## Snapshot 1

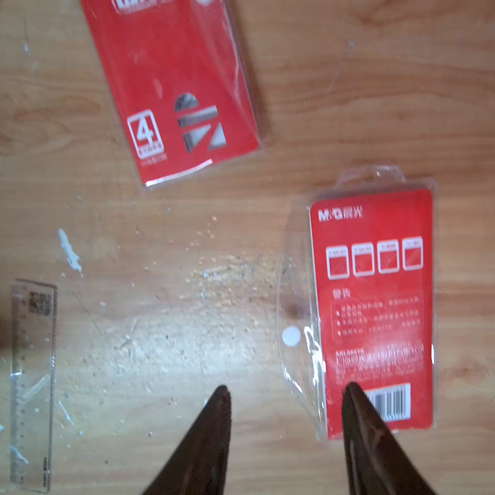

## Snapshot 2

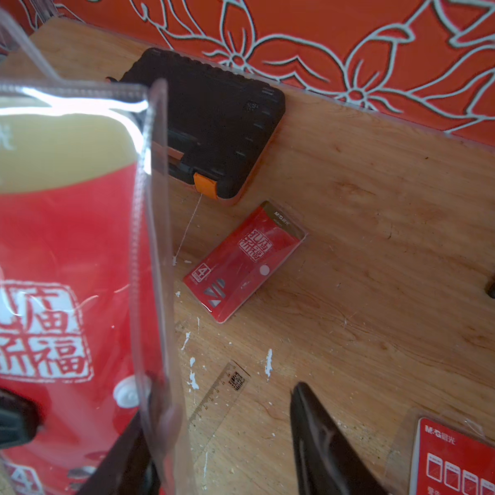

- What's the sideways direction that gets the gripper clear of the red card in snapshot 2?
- left
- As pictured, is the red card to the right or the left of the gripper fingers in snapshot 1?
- right
